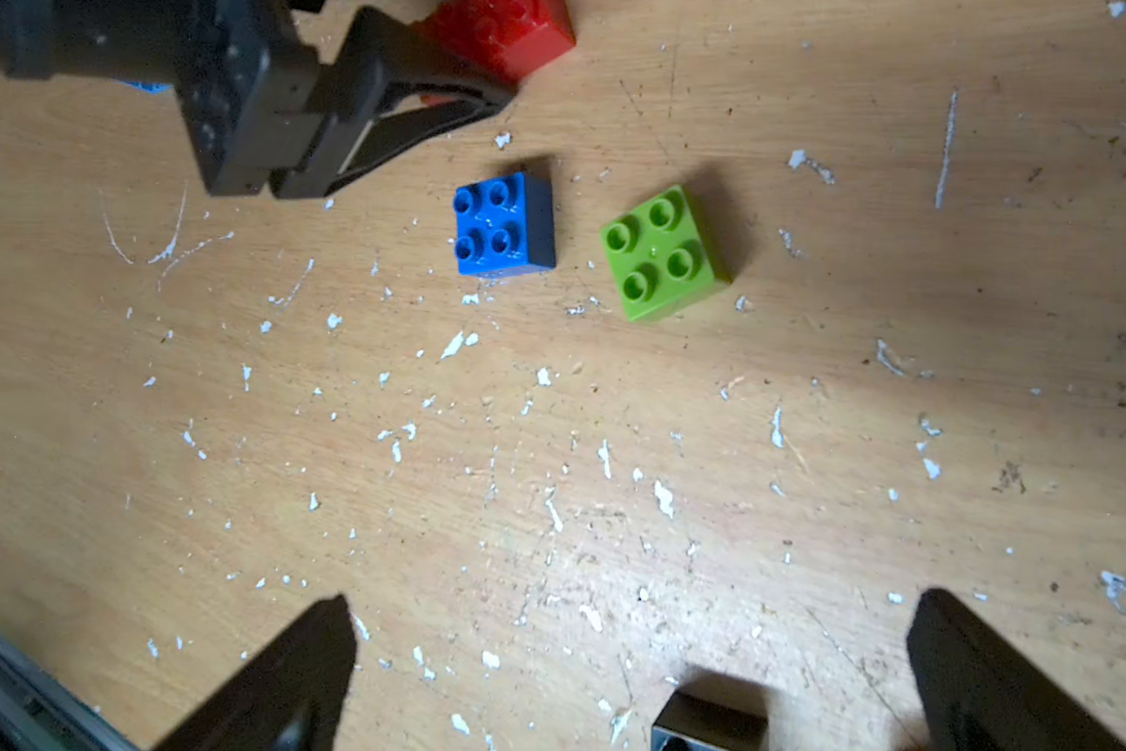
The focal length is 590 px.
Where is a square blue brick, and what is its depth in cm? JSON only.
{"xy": [501, 226], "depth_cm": 20.8}
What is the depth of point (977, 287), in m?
0.164
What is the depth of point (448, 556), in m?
0.237
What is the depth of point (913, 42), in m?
0.175
